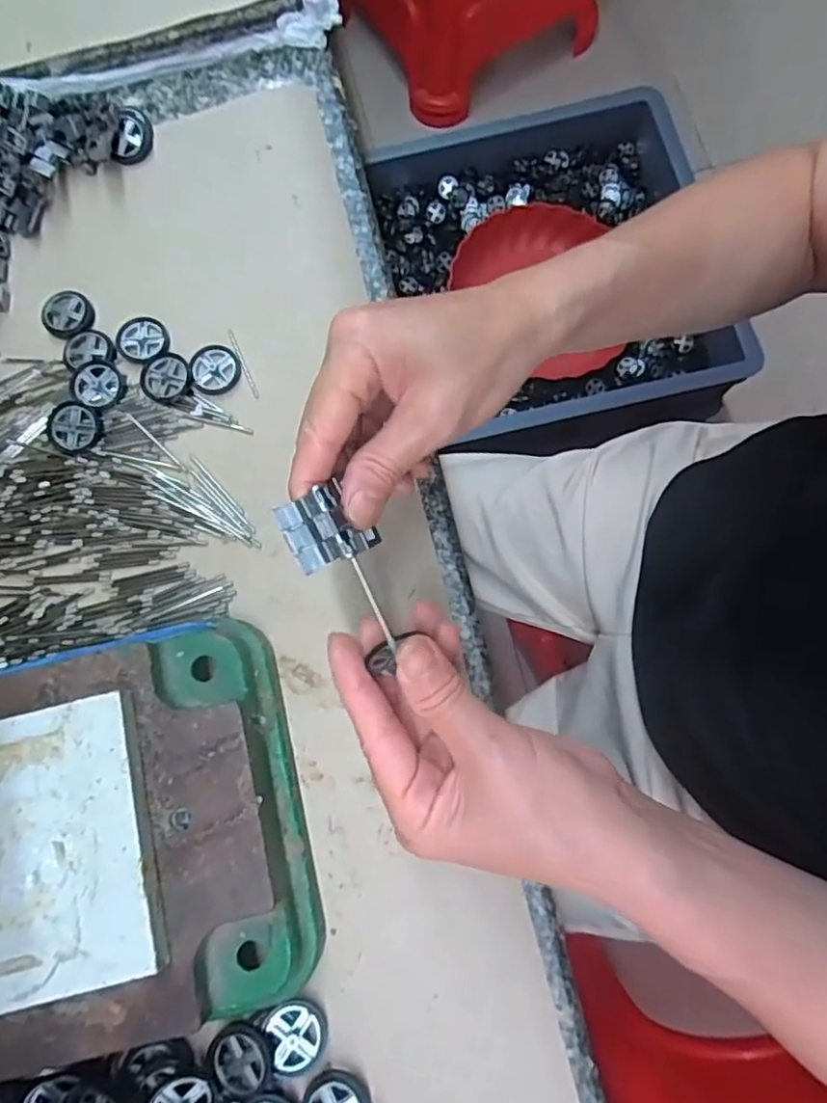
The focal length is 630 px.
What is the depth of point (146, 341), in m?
0.349
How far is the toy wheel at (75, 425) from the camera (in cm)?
33.6
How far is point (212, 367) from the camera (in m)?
0.342
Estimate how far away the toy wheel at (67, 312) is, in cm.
35.7
